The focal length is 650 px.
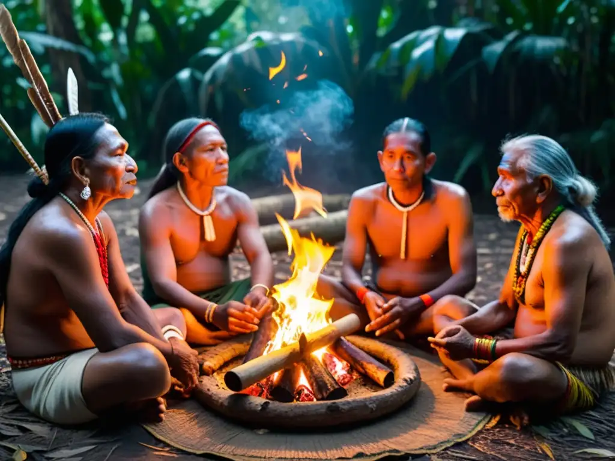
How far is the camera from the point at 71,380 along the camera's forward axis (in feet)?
9.68

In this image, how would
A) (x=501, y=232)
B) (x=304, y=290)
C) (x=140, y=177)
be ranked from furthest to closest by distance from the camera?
(x=140, y=177), (x=501, y=232), (x=304, y=290)

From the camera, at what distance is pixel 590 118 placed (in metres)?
8.27

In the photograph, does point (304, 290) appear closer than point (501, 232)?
Yes

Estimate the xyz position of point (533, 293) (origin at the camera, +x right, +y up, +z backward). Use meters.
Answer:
(1.12, -0.31, -3.19)

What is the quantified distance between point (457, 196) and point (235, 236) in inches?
58.3

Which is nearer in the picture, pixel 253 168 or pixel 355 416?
pixel 355 416

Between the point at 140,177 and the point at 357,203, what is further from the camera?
the point at 140,177

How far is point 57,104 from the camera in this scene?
10906 millimetres

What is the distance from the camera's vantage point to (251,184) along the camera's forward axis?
10.4 m

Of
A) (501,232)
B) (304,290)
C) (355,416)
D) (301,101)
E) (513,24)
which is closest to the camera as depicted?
(355,416)

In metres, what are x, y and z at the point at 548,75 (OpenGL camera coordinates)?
(3.19, 2.04, -8.54)

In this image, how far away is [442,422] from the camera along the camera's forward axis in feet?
10.2

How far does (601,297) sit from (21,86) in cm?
1142

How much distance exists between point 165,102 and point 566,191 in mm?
9145

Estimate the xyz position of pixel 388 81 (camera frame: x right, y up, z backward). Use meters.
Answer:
(1.21, 2.22, -9.62)

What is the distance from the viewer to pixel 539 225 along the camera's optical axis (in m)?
3.19

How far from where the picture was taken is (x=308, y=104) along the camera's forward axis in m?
5.27

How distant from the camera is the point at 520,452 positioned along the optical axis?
2828mm

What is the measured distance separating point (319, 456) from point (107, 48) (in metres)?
11.1

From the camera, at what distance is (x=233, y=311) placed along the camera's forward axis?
12.4 ft

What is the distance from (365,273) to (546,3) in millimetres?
4527

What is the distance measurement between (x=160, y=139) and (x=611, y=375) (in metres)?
9.47
